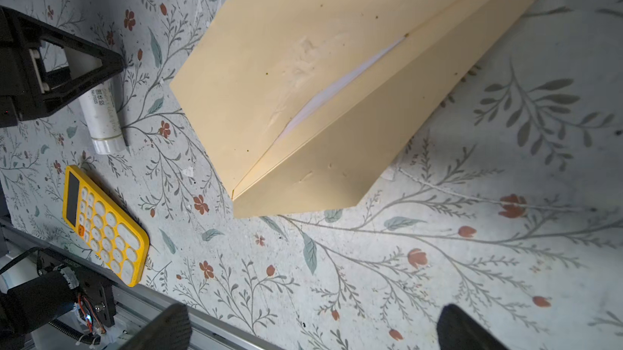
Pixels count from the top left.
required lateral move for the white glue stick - left
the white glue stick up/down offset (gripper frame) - up by 0.035 meters
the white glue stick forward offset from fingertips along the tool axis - 0.187 meters
